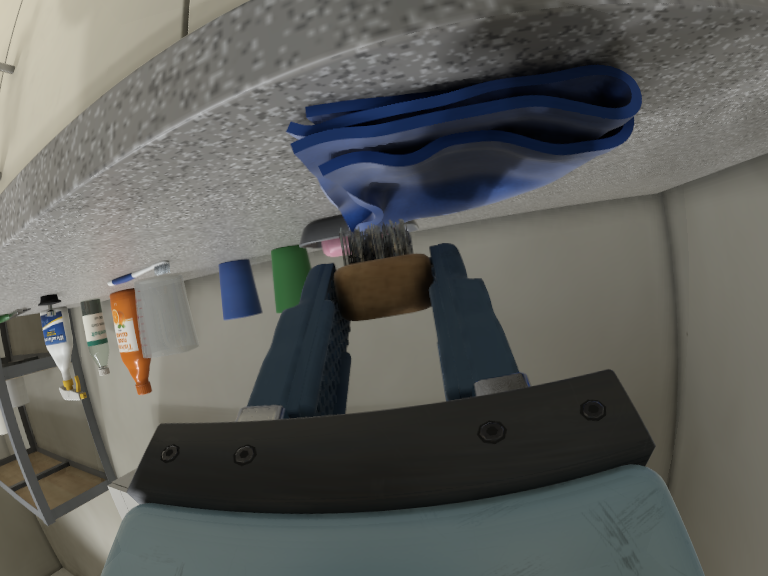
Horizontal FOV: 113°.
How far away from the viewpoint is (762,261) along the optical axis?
1.018 ft

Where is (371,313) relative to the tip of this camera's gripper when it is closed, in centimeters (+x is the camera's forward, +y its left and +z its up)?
(-2.3, 0.6, -1.0)

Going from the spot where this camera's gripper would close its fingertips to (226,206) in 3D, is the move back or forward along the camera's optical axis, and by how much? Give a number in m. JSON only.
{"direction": "forward", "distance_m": 0.097}

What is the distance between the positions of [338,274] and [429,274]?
0.104 feet

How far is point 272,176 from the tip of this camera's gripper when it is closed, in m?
0.10

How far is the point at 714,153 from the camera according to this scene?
0.858 ft

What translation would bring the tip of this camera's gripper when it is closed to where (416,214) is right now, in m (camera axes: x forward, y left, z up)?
(0.079, -0.018, 0.043)

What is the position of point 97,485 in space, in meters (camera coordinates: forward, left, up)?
(1.022, 1.050, -0.724)

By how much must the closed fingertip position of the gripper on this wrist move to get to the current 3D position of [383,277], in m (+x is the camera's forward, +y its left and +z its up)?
(-0.024, 0.002, 0.002)

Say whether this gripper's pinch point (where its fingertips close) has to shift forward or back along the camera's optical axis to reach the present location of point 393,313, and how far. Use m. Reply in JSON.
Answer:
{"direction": "back", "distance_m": 0.023}

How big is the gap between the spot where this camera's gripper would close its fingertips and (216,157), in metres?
0.10

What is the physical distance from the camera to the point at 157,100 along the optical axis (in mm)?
117

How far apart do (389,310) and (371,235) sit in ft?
0.10

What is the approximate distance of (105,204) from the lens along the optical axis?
0.563 feet

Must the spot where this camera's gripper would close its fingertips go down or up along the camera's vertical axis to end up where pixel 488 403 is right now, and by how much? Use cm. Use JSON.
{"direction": "down", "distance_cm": 2.1}

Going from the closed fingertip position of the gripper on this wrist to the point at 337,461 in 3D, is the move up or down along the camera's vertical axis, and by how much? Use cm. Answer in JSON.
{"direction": "down", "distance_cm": 3.0}

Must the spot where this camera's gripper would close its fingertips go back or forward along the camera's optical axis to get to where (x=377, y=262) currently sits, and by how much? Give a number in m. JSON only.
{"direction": "back", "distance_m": 0.023}

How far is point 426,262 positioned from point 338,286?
3.2 cm

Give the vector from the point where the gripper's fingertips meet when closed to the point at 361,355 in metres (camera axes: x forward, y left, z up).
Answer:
(0.621, 0.047, -0.137)

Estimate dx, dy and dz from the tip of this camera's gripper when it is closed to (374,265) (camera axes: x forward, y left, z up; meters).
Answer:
(-0.024, 0.005, 0.006)
